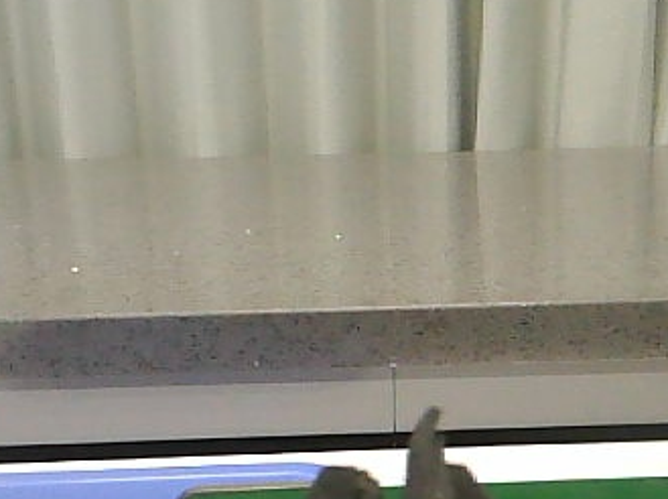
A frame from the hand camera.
Operator: Depth estimate for pixel <319, 80>, please.
Robot: 1.146 m
Operator: Next, the distance between pixel <340, 3> and pixel <602, 25>.
Robot: 0.298 m
Operator: Give me the direct distance from pixel <155, 51> to pixel <214, 82>.
Robot: 0.073 m
